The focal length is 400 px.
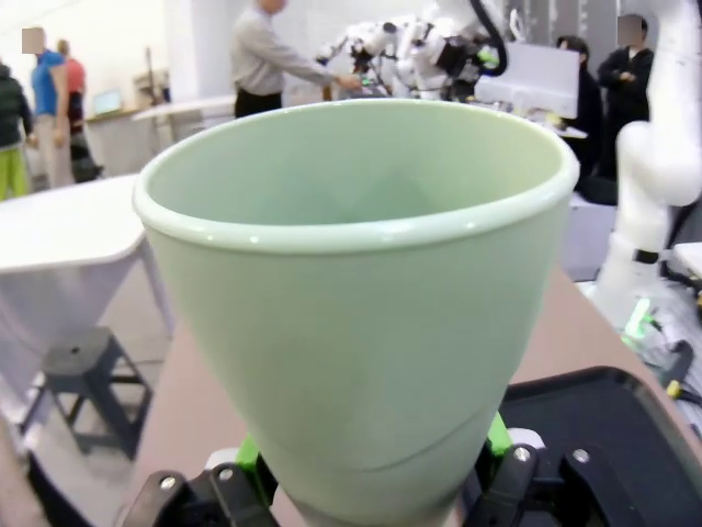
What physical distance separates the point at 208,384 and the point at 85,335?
3.588 ft

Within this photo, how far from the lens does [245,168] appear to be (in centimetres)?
10.0

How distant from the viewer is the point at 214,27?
10.140 ft

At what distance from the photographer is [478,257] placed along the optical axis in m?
0.05

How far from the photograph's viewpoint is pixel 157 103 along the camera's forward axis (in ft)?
10.63

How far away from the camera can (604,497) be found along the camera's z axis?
0.07 meters

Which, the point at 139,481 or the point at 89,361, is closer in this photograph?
the point at 139,481

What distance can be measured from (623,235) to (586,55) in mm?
2443

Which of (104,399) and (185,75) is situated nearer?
(104,399)

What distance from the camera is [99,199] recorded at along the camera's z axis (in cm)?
99.5

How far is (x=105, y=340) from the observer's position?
115.2 centimetres

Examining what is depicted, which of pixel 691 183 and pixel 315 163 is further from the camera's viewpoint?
pixel 691 183

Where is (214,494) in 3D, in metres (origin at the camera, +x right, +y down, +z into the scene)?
(-0.033, 0.054, 0.082)

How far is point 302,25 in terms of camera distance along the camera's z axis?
392.5cm

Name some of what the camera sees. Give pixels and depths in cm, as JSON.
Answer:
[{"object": "cup", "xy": [362, 298], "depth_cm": 4.9}]

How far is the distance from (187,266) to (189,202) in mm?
38

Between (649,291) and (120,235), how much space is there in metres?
1.09

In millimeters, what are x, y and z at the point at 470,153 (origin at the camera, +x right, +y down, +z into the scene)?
(31, -30, 97)
